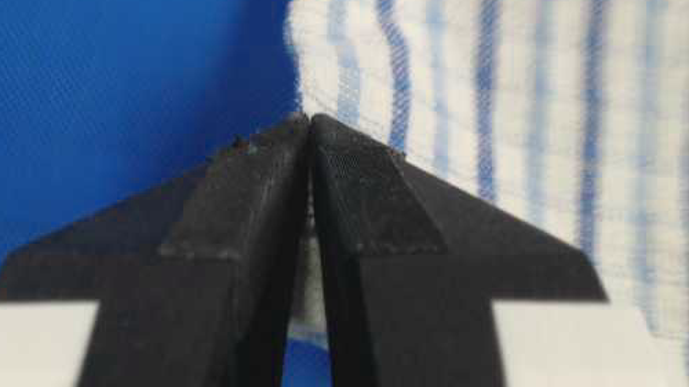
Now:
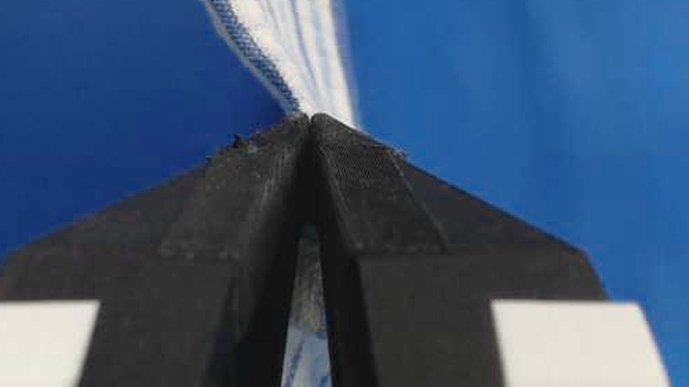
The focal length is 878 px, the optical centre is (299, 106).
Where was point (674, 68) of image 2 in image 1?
out of view
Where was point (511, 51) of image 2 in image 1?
out of view
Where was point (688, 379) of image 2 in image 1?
out of view
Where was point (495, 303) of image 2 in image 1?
on the gripper
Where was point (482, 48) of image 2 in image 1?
out of view
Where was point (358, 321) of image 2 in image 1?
on the gripper
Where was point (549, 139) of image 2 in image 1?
out of view
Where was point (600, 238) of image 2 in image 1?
out of view
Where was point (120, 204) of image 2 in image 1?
on the gripper
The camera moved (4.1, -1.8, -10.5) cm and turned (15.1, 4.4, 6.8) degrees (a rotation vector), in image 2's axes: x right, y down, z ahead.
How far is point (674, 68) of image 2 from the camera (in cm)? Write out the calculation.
Same point in image 1: out of view, so can't triangulate
Estimated depth: about 36.9 cm
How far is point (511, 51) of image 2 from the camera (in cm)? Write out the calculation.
Same point in image 1: out of view, so can't triangulate
Estimated depth: about 36.6 cm
